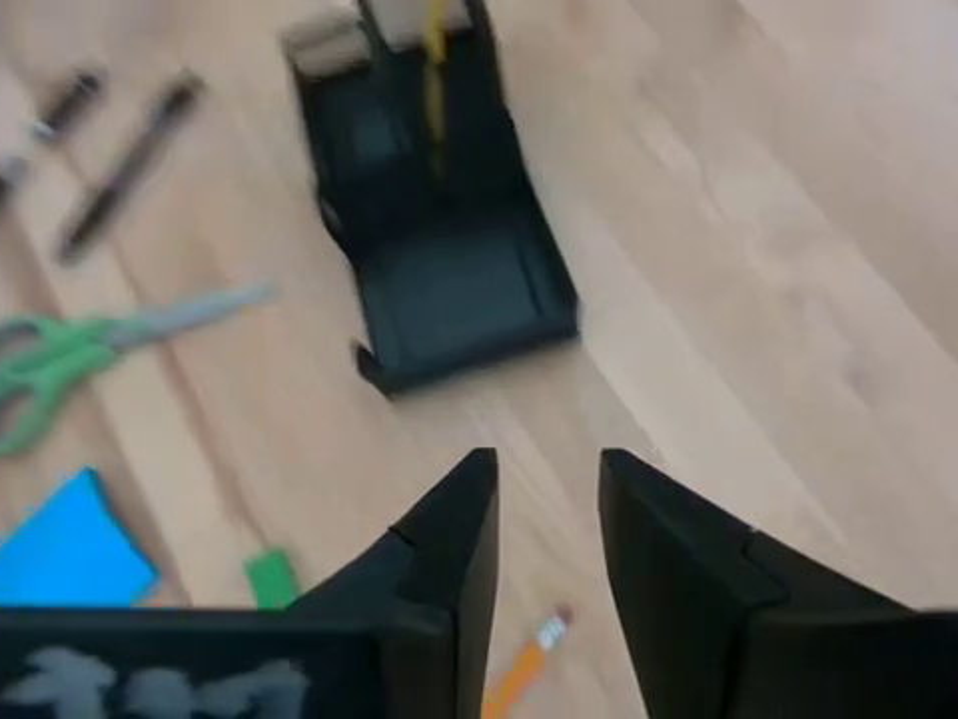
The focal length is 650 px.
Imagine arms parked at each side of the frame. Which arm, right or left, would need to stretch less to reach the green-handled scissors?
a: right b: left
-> b: left
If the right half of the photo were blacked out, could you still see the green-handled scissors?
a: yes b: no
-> a: yes
